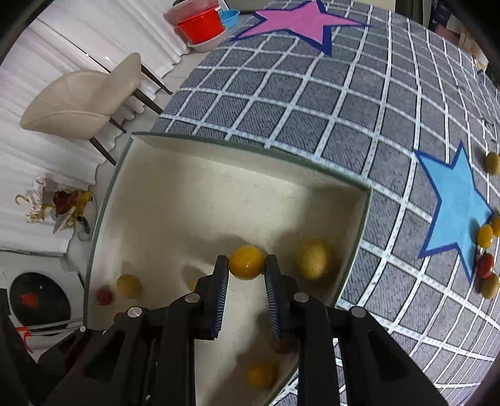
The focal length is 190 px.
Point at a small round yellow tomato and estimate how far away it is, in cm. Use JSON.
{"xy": [247, 259], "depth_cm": 10.8}
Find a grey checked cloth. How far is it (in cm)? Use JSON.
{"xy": [389, 110], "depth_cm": 11.8}
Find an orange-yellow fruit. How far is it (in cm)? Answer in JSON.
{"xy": [129, 286], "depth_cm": 14.3}
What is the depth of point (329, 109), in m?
0.137
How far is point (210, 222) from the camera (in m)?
0.148
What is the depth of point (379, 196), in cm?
11.4
